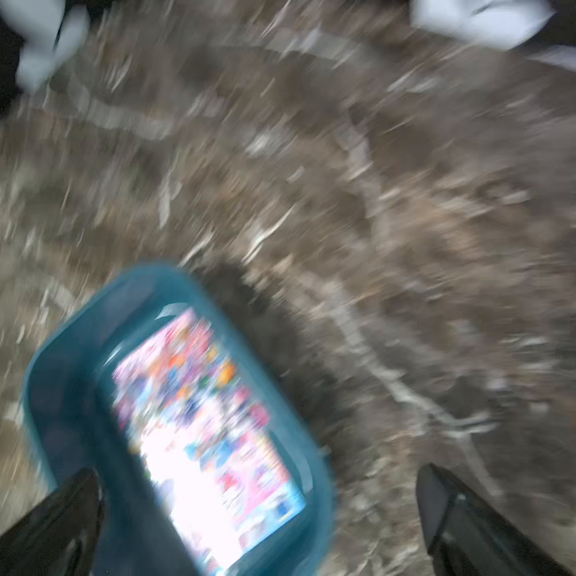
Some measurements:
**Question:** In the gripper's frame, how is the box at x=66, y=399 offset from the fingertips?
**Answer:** Left: 0.173 meters / down: 0.119 meters / forward: 0.156 meters.

